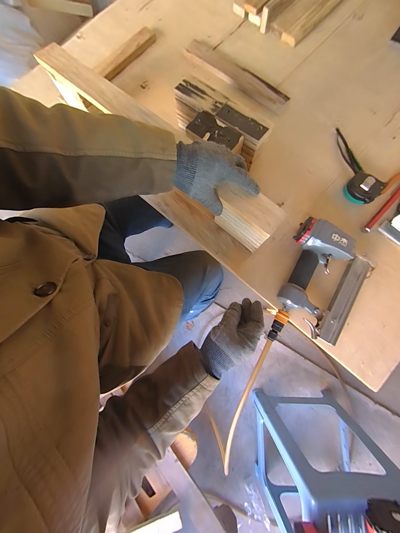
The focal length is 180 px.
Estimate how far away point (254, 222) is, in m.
0.351
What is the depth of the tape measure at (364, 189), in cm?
43.8
